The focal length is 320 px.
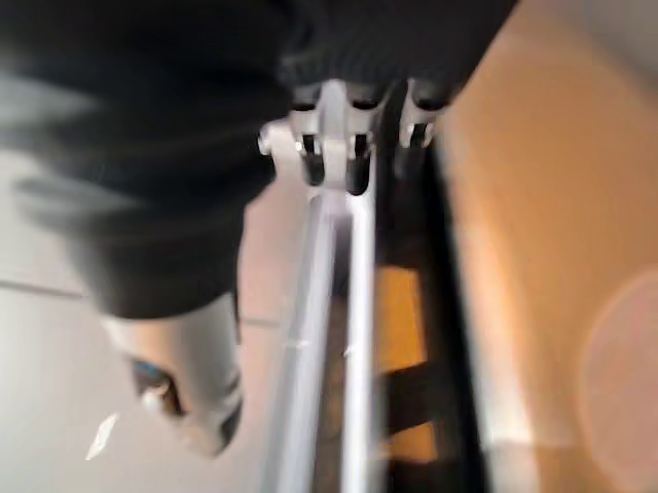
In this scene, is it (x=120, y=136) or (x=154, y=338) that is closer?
(x=120, y=136)

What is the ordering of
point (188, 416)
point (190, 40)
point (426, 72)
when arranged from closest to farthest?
point (190, 40)
point (426, 72)
point (188, 416)

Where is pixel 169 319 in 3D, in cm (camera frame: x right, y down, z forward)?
(-3.5, 1.4, 7.8)

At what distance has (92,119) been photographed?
5.0cm

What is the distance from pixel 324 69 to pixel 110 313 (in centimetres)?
7.2

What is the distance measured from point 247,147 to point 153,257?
0.030 metres

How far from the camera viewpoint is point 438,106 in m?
0.114

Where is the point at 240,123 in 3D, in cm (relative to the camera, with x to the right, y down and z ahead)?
(-1.3, -2.5, 6.0)

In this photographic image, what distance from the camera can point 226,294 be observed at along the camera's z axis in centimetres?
8.4

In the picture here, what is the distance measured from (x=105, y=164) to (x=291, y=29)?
39 mm

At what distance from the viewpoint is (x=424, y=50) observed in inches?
2.61

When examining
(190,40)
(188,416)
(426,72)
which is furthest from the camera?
(188,416)

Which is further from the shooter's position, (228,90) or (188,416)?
(188,416)

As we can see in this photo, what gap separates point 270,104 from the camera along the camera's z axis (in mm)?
61

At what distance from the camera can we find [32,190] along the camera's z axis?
0.184ft

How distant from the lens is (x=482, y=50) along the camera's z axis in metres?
0.072

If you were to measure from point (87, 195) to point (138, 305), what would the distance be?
0.090ft

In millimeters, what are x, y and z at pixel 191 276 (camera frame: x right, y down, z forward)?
(-28, 3, 74)

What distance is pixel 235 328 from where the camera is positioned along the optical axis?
0.099 metres

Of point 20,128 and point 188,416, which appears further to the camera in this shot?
point 188,416

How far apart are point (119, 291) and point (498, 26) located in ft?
0.321

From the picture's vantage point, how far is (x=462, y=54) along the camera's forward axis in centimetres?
6.9

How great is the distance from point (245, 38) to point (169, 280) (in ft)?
0.163
